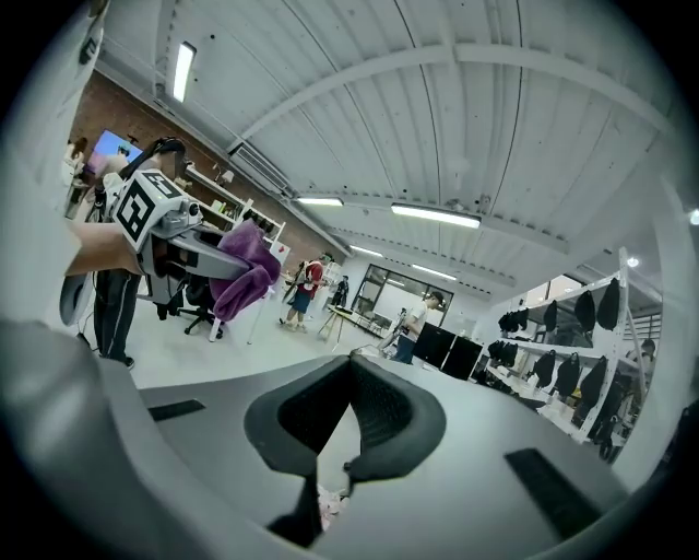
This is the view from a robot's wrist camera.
[request] I need to know if the cloth @ (255, 286) is closer than 0.1 m to the camera. Answer yes or no.
[reply] No
[request] In this photo, does the surface at (374, 242) lie less than 3 m from the point the shot was taken from? Answer yes or no.
[reply] No
[request] The surface at (216, 153) closer than the surface at (442, 287)? Answer yes or no.
[reply] Yes
[request] how far between the cloth @ (255, 286) and the surface at (374, 242)
[reply] 4.83 m
[request] What is the direct line distance between the surface at (359, 137) and the surface at (442, 287)?
[reply] 4.63 m
[request] Compare the depth of the surface at (492, 235) and the surface at (359, 137). Which is farther?
[reply] The surface at (492, 235)
